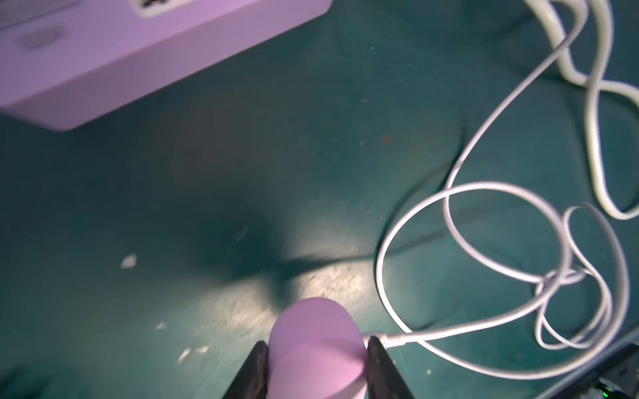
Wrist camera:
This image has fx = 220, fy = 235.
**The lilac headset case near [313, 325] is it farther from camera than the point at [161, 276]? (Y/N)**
N.

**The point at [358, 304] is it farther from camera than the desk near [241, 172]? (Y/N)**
Y.

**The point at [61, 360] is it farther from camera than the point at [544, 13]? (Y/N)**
N.

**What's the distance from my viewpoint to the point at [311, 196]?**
14.1 cm.

